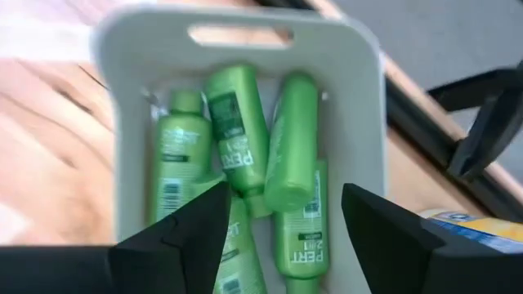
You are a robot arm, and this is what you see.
[request] Report the horizontal and vertical correction that brings the gripper in line with the pale bin @ x=122, y=122. Use cm. Answer in a sentence.
[reply] That's 8.7 cm left and 1.7 cm up.
[request] Sideways move to line up with the green bottles @ x=291, y=163, please. Use cm. Tell me briefly.
[reply] Just about 0.5 cm right.
